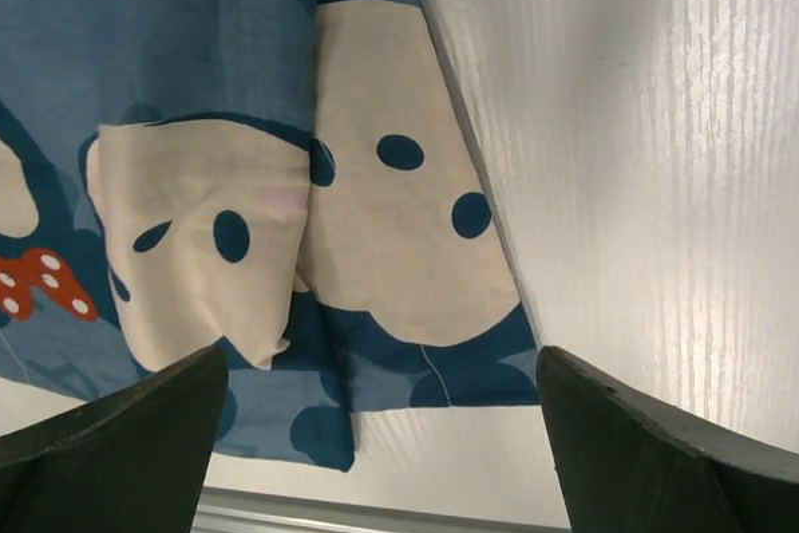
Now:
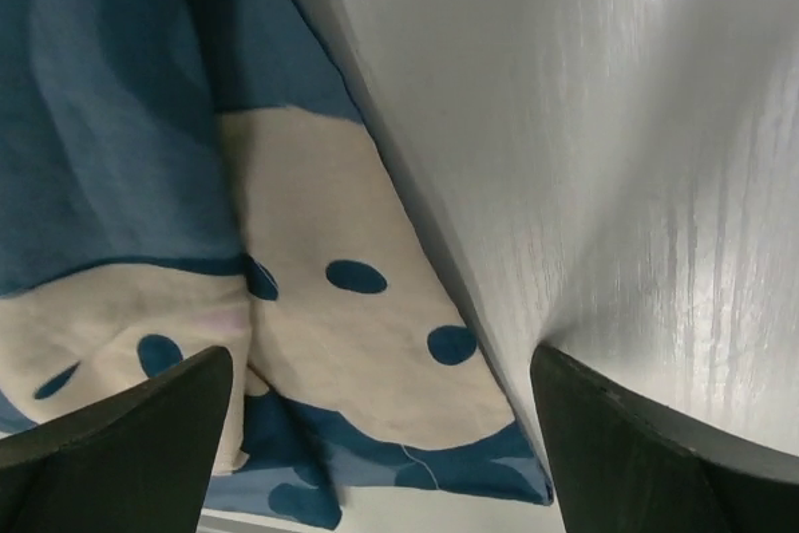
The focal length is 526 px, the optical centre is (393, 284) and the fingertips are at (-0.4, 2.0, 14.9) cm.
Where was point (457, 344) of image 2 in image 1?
[475, 215]
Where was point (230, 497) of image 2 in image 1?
[253, 430]
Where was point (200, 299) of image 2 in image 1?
[276, 166]
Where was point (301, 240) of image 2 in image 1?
[361, 117]
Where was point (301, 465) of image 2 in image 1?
[328, 373]
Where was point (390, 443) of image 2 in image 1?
[410, 344]
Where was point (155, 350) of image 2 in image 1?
[228, 226]
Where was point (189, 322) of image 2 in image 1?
[261, 196]
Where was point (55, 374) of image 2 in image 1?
[154, 225]
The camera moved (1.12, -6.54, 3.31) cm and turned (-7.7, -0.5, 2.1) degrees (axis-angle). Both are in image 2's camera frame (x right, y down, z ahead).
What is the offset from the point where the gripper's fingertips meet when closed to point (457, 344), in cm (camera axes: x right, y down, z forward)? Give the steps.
Match in image 1: (475, 215)
Lens distortion: small
With the camera's turn undone = (475, 215) rotated by (7.7, 0.5, -2.1) degrees = (478, 138)
Disparity in y = 138 − 344 = -206 px
Pixels from centre = 138 − 284 = -146 px
Depth = (focal length × move down − pixels from centre × move ahead) ÷ disparity = (526 × (-6.54) − (-146) × 3.31) ÷ (-206) = (-3440.04 − (-483.26)) ÷ (-206) = -2956.78 ÷ (-206) = 14.4 cm
Right of the camera = (x − centre x) × depth ÷ focal length = (457 − 393) × 14.4 ÷ 526 = 1.8 cm
Down from the camera = (y − centre y) × depth ÷ focal length = (344 − 284) × 14.4 ÷ 526 = 1.6 cm
Offset = (right, down, depth) − fingertips = (1.8, 1.6, 14.4) − (-0.4, 2.0, 14.9) = (2.2, -0.4, -0.5) cm
If I closed now, would that point be between the fingertips? maybe
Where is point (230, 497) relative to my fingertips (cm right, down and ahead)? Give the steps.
Match in image 1: (253, 430)
Lens distortion: small
With the camera's turn undone = (253, 430) rotated by (7.7, 0.5, -2.1) degrees = (266, 361)
Disparity in y = 361 − 497 = -136 px
Pixels from centre = 361 − 284 = 77 px
Depth = (focal length × move down − pixels from centre × move ahead) ÷ disparity = (526 × (-6.54) − 77 × 3.31) ÷ (-136) = (-3440.04 − 254.87) ÷ (-136) = -3694.91 ÷ (-136) = 27.2 cm
Right of the camera = (x − centre x) × depth ÷ focal length = (230 − 393) × 27.2 ÷ 526 = -8.4 cm
Down from the camera = (y − centre y) × depth ÷ focal length = (497 − 284) × 27.2 ÷ 526 = 11.0 cm
Offset = (right, down, depth) − fingertips = (-8.4, 11.0, 27.2) − (-0.4, 2.0, 14.9) = (-8.0, 9.0, 12.3) cm
If I closed now, would that point be between the fingertips? no
